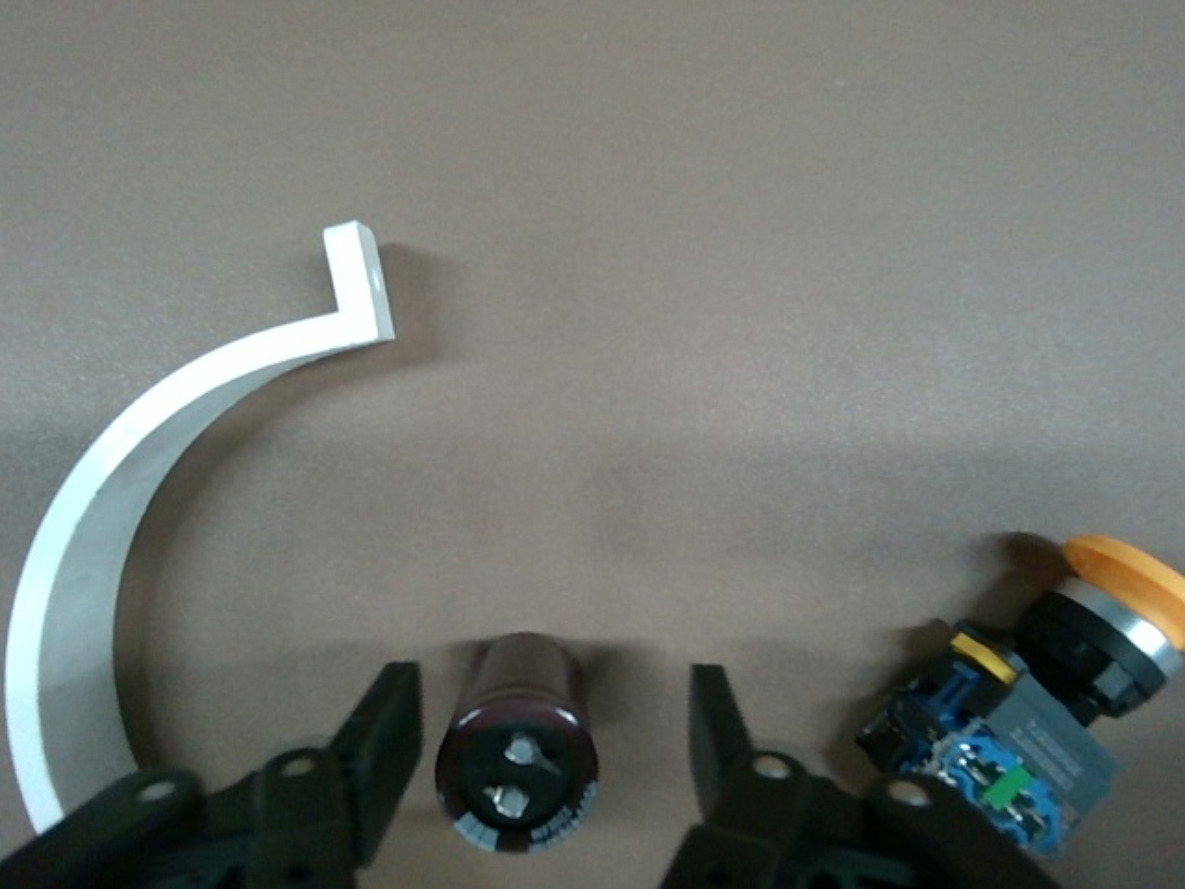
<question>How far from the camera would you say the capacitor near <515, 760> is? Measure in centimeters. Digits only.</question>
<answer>12.9</answer>
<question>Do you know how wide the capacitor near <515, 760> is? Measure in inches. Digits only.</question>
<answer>1.1</answer>
